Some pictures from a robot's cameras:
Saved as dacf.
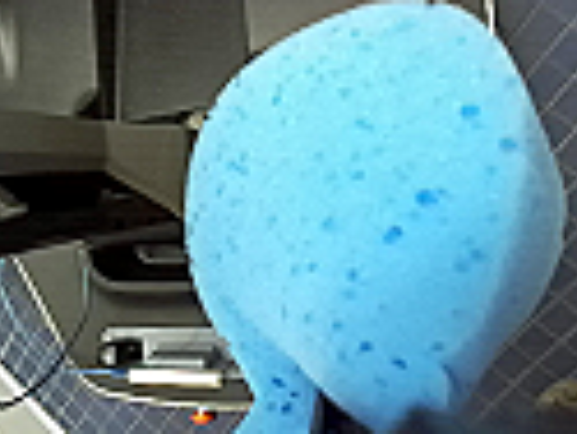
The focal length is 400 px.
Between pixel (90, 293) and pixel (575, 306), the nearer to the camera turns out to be pixel (90, 293).
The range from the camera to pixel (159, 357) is 421 mm.
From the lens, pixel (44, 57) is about 497 mm away.
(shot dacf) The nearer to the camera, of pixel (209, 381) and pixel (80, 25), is pixel (209, 381).
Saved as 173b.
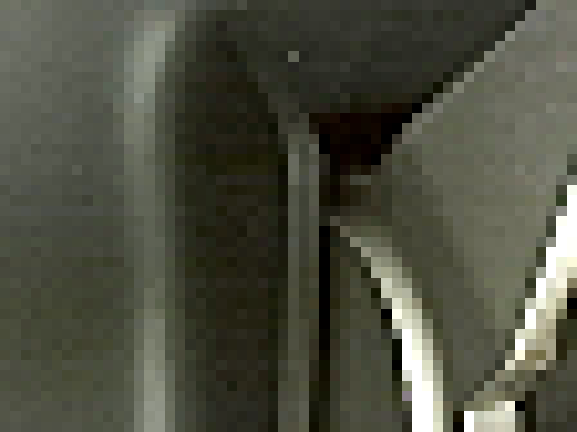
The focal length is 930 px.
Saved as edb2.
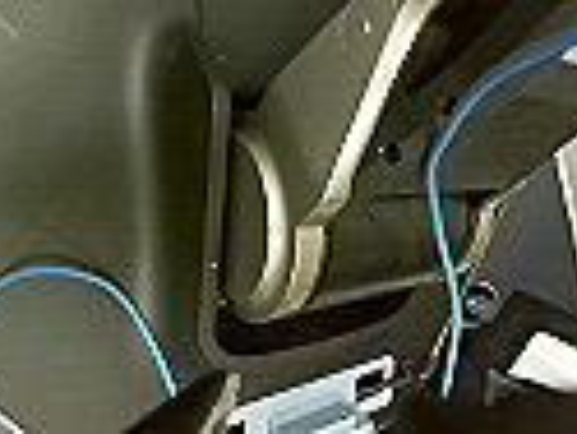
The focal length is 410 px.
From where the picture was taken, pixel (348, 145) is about 179 mm away.
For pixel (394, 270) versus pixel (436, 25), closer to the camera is pixel (436, 25).
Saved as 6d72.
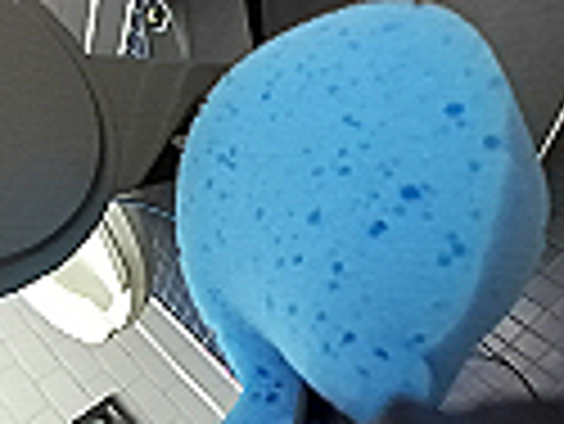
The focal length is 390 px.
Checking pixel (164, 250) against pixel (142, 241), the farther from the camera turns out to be pixel (164, 250).
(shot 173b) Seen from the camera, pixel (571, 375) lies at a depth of 253 mm.
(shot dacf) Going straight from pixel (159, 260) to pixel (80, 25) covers 293 mm.
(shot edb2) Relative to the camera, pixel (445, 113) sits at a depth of 159 mm.
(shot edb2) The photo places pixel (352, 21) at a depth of 174 mm.
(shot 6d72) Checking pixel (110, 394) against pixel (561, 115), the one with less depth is pixel (561, 115).
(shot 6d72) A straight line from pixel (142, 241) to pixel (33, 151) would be 584 mm long.
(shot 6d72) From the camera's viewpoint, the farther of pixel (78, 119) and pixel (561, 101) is pixel (561, 101).
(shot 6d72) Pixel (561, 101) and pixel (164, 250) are 1033 mm apart.
